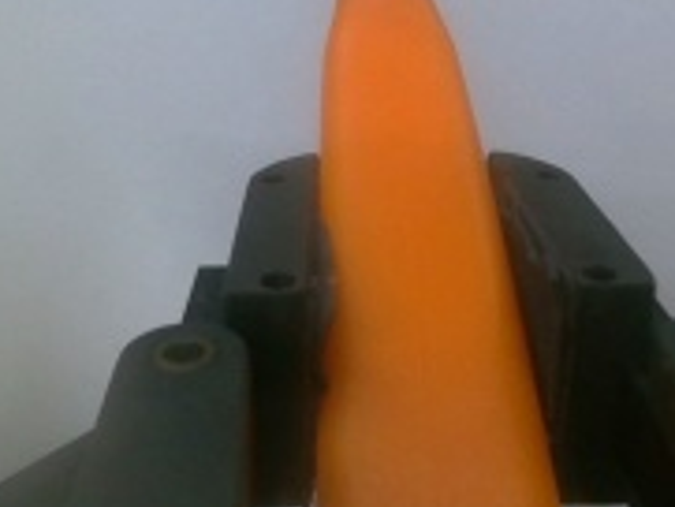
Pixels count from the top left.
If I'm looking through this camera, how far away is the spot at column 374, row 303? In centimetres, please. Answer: Roughly 9 centimetres.
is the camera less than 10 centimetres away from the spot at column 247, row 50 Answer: No.
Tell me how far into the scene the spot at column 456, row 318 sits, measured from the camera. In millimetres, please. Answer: About 86 millimetres from the camera.
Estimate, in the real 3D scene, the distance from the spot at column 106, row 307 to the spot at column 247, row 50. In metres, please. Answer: I'd say 0.12 metres.
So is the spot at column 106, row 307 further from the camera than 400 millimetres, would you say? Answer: No.
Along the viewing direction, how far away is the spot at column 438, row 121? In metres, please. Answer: I'd say 0.11 metres.
